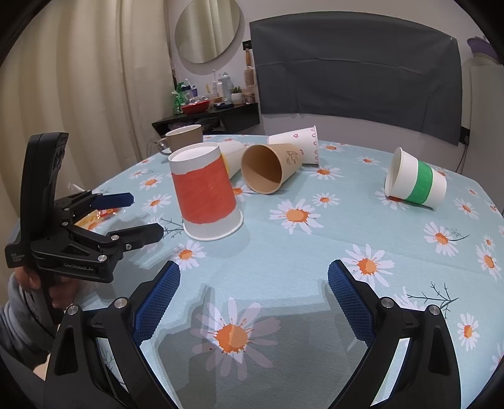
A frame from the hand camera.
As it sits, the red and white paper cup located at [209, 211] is 9.1 cm tall.
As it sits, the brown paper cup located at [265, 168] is 6.1 cm tall.
